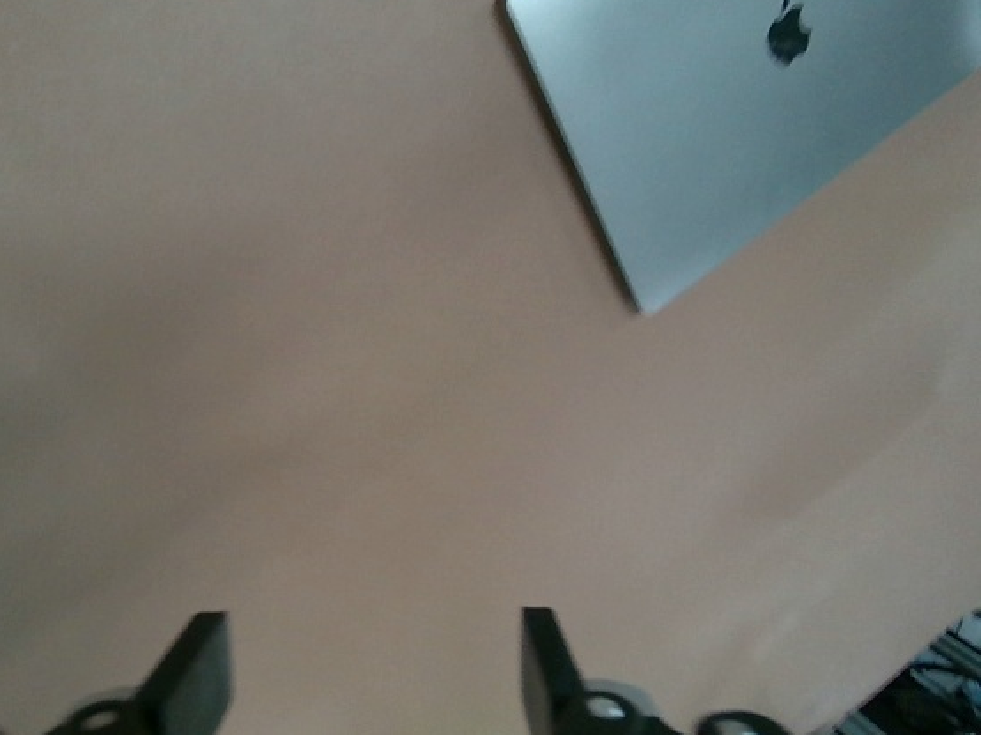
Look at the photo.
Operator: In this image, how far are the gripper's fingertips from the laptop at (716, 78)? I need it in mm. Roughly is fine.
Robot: 380mm.
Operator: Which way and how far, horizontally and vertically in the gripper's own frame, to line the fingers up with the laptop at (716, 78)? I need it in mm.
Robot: 183mm to the right, 216mm up.
